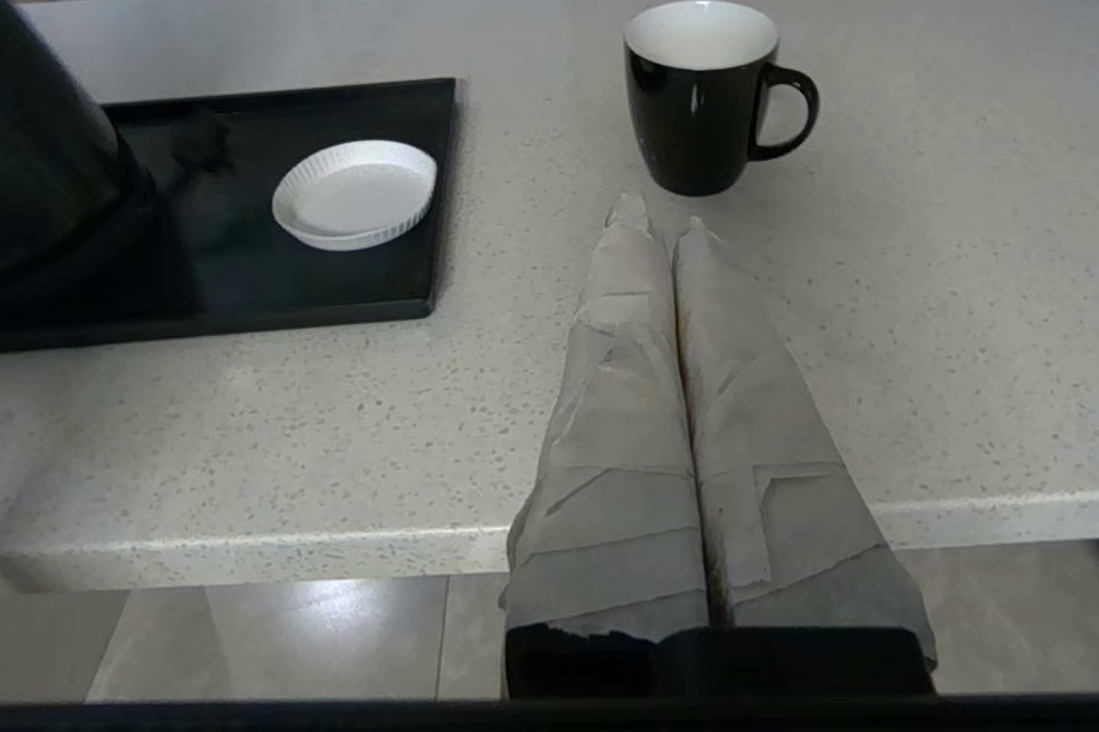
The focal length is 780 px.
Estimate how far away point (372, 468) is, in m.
0.356
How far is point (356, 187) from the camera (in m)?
0.489
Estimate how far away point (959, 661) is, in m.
1.129
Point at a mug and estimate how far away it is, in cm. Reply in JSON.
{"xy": [702, 73], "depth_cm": 41.1}
